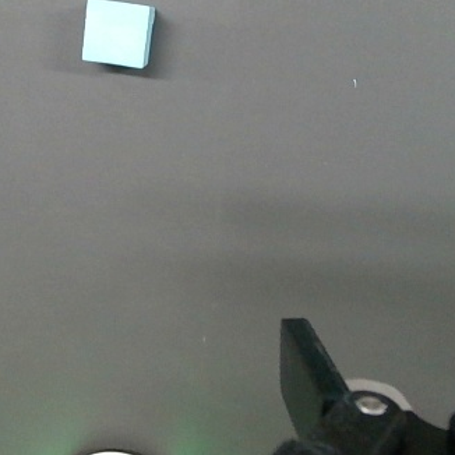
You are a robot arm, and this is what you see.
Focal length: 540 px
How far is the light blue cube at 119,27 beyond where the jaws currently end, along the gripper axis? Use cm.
about 36.4 centimetres
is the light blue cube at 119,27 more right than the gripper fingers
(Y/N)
N
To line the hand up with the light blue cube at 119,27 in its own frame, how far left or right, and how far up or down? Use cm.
2.8 centimetres left; 14.9 centimetres up
